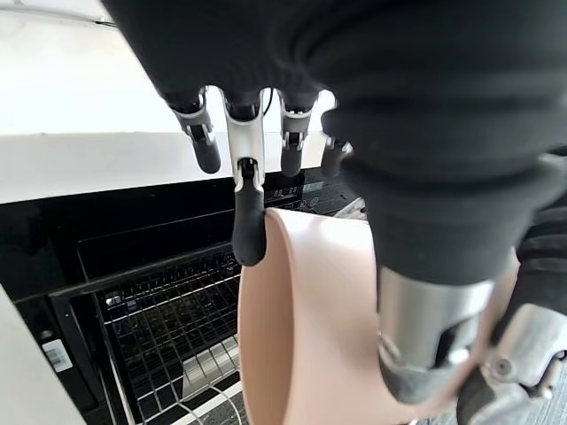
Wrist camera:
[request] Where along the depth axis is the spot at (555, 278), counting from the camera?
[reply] ~9.5 centimetres.
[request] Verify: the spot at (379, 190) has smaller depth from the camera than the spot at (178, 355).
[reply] Yes.
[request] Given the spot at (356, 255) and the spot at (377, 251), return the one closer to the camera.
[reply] The spot at (377, 251).
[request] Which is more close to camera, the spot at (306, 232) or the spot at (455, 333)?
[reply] The spot at (455, 333).
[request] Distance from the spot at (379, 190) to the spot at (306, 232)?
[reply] ~4.9 centimetres.
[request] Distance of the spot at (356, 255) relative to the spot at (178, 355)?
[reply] ~44.4 centimetres.
